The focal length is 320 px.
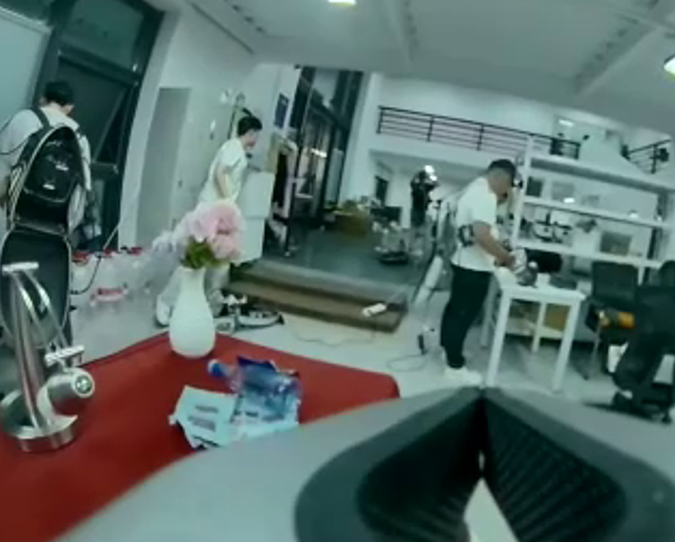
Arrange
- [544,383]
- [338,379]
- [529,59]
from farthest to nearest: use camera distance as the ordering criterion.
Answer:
[529,59] > [544,383] > [338,379]

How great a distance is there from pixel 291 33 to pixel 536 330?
159.89 inches

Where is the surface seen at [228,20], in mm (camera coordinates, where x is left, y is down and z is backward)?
(1302, -2414, -2914)

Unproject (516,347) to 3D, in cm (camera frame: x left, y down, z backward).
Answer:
(-160.9, 77.1, -269.3)

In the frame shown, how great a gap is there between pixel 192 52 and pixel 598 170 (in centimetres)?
402.6

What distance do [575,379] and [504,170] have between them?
1.79 metres

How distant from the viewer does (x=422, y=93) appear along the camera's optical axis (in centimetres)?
412.0

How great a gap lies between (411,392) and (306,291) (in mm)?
1742

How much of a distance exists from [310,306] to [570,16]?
336.7 centimetres

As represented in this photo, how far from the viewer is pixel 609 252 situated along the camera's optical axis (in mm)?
2522

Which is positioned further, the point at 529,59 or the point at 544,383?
the point at 529,59

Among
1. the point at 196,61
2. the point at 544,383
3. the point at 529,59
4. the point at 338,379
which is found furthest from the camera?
the point at 196,61

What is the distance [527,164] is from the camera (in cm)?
240.2

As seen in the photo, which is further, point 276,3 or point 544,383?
point 276,3

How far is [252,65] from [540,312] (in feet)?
13.71

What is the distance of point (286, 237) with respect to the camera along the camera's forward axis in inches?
184.69

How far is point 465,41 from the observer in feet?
8.24

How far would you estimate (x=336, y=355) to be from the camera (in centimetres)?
251.1

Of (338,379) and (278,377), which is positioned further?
(338,379)

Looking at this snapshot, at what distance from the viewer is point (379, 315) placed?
3.11m

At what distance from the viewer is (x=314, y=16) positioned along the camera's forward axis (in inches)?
108.82

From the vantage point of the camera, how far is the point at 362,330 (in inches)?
118.20

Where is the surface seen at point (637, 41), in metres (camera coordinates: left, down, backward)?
(-1.969, -1.661, -1.262)
